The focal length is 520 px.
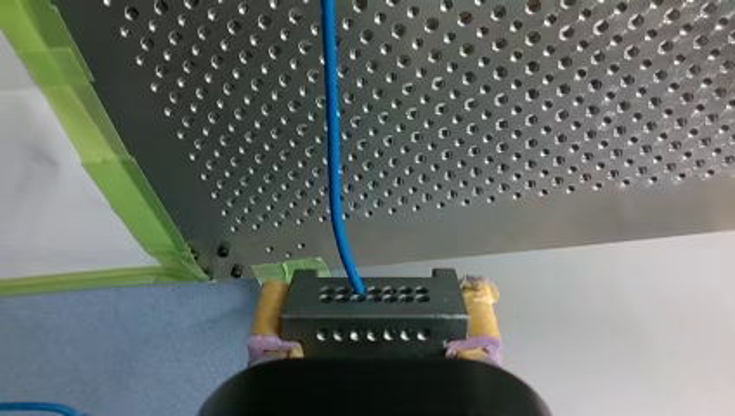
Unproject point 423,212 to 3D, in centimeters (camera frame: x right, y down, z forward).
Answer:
(4.5, -0.9, 43.1)

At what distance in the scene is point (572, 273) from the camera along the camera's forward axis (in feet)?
1.59

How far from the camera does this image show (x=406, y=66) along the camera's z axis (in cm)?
33.9

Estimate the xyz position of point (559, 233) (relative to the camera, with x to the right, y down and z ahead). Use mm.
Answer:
(160, 9, 441)

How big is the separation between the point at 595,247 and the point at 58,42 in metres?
0.44

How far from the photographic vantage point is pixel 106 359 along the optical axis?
606mm

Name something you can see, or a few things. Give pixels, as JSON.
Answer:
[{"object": "dark grey connector block", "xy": [373, 312]}, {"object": "blue cable", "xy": [335, 146]}]

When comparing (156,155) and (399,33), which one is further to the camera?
(156,155)

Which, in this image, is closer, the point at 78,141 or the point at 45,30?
the point at 45,30

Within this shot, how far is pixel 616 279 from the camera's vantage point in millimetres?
488

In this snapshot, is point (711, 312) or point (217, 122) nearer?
point (217, 122)

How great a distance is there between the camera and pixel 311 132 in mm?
378

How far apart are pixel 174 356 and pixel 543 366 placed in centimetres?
43.0

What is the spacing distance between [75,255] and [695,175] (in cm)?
53.5

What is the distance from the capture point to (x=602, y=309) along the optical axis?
0.52 metres

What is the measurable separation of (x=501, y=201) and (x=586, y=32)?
0.471 feet

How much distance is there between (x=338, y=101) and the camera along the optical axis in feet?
1.18

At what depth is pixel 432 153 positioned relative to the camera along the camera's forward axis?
38.8cm
